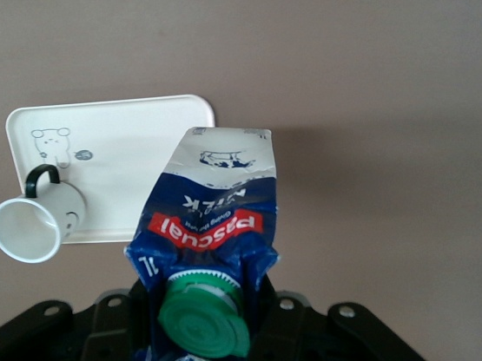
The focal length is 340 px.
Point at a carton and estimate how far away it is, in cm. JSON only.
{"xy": [211, 204], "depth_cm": 17.4}
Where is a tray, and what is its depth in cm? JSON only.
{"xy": [124, 140], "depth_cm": 49.7}
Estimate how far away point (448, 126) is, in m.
0.467
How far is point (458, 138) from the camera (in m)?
0.471
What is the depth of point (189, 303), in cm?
12.2
